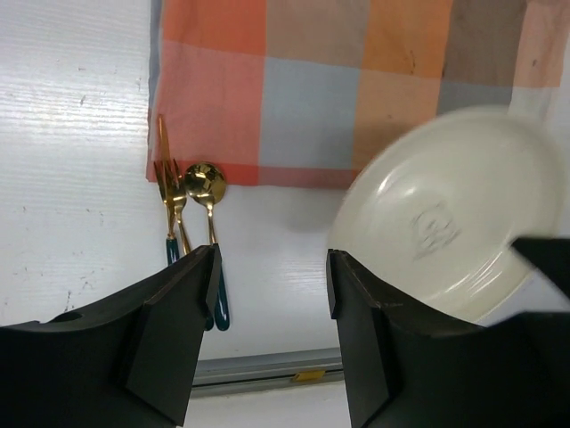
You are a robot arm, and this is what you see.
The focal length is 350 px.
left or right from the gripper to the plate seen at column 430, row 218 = Right.
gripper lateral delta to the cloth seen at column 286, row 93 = 0.5 centimeters right.
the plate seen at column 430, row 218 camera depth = 28.3 centimeters.
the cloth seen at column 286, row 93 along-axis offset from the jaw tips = 23.2 centimeters.
